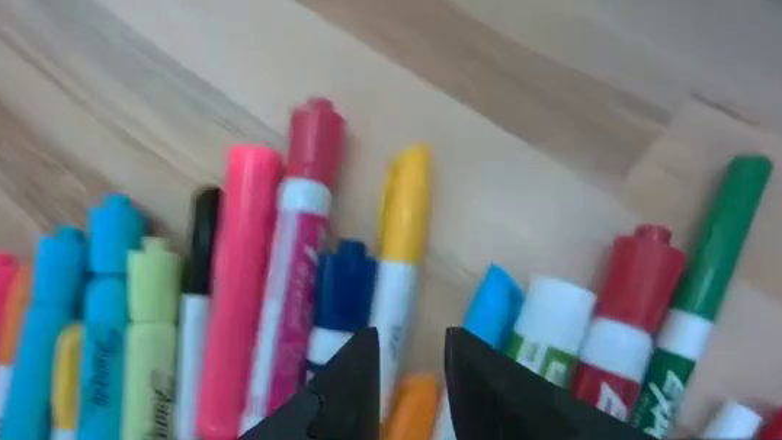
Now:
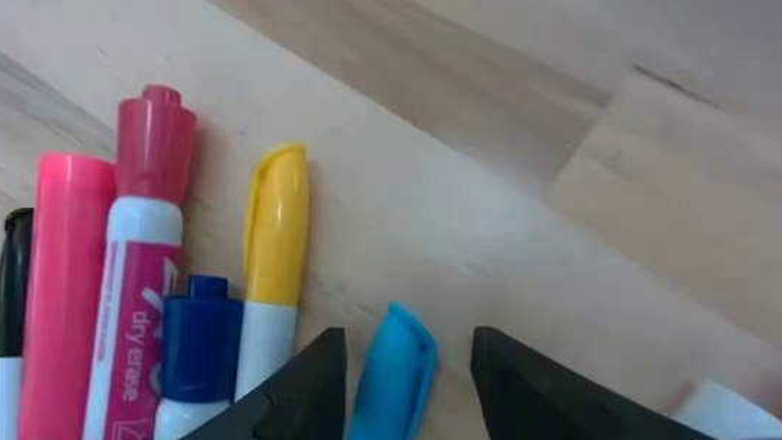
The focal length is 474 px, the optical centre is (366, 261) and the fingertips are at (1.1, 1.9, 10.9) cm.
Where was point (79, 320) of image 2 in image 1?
[254, 270]
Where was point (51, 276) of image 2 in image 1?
[235, 237]
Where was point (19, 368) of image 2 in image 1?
[206, 303]
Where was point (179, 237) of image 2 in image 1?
[329, 209]
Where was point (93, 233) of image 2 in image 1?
[266, 205]
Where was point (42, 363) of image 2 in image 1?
[227, 301]
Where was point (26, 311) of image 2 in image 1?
[212, 262]
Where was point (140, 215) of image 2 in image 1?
[302, 194]
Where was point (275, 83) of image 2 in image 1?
[403, 99]
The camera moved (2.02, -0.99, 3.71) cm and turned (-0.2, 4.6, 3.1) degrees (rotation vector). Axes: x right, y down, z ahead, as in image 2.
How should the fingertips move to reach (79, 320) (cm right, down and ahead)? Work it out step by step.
In image 1: (254, 270)
Lens distortion: small
With the camera's turn undone = (254, 270) rotated by (0.2, -4.6, -3.1) degrees = (214, 276)
Disparity in x = 214 - 79 = 135 px
Pixels from centre = 214 - 366 = -152 px
Depth = (focal length * move right - pixels from centre * move ahead) / disparity = (474 * 2.02 - (-152) * 3.71) / 135 = (957.48 - (-563.92)) / 135 = 1521.4 / 135 = 11.3 cm
Right of the camera = (x - centre x) * depth / focal length = (79 - 366) * 11.3 / 474 = -6.8 cm
Down from the camera = (y - centre y) * depth / focal length = (320 - 261) * 11.3 / 474 = 1.4 cm
Offset = (right, down, depth) - fingertips = (-6.8, 1.4, 11.3) - (1.1, 1.9, 10.9) = (-7.9, -0.5, 0.4) cm
Would the fingertips close on that exact spot? no
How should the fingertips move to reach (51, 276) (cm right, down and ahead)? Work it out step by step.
In image 1: (235, 237)
Lens distortion: small
With the camera's turn undone = (235, 237) rotated by (0.2, -4.6, -3.1) degrees = (192, 243)
Disparity in x = 192 - 51 = 141 px
Pixels from centre = 192 - 366 = -174 px
Depth = (focal length * move right - pixels from centre * move ahead) / disparity = (474 * 2.02 - (-174) * 3.71) / 141 = (957.48 - (-645.54)) / 141 = 1603.02 / 141 = 11.4 cm
Right of the camera = (x - centre x) * depth / focal length = (51 - 366) * 11.4 / 474 = -7.6 cm
Down from the camera = (y - centre y) * depth / focal length = (276 - 261) * 11.4 / 474 = 0.4 cm
Offset = (right, down, depth) - fingertips = (-7.6, 0.4, 11.4) - (1.1, 1.9, 10.9) = (-8.7, -1.5, 0.5) cm
Would the fingertips close on that exact spot? no
